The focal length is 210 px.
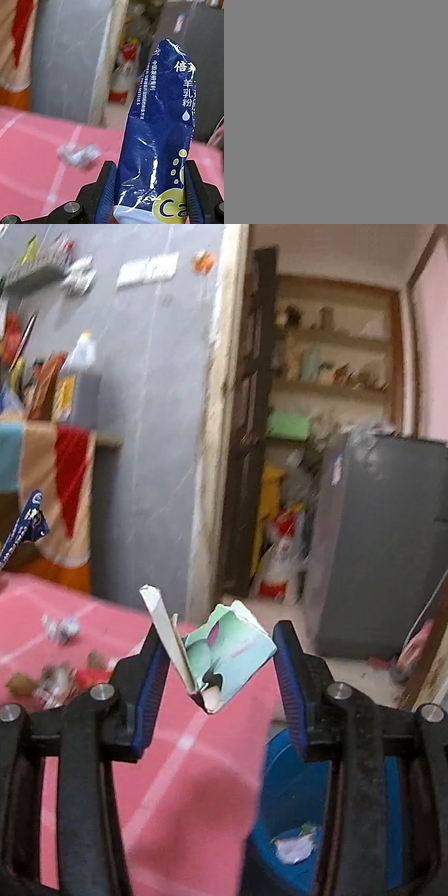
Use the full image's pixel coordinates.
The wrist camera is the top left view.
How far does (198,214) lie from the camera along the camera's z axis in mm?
75

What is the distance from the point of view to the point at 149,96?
140 millimetres

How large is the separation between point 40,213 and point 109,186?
13.7 cm

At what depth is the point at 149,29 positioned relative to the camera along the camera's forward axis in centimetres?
150.1

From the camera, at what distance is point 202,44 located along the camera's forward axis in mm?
1007

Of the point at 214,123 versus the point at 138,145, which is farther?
the point at 214,123

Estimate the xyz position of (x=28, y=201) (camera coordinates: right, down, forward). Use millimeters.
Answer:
(-94, 95, 204)

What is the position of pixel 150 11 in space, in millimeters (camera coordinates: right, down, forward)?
(268, -754, 1453)

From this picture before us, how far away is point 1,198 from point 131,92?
1543 millimetres

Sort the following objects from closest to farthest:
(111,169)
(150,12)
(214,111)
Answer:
(111,169) < (214,111) < (150,12)

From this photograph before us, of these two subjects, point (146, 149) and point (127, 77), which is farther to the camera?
point (127, 77)

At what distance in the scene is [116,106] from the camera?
1.642 m

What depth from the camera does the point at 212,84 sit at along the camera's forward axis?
1112 mm

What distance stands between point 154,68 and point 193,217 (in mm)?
103

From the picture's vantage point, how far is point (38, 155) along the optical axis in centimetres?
27.2

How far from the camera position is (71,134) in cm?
33.6

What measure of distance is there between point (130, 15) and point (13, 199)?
5.198 ft

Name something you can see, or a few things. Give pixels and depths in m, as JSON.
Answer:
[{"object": "crumpled blue powder sachet", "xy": [160, 121], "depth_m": 0.128}]
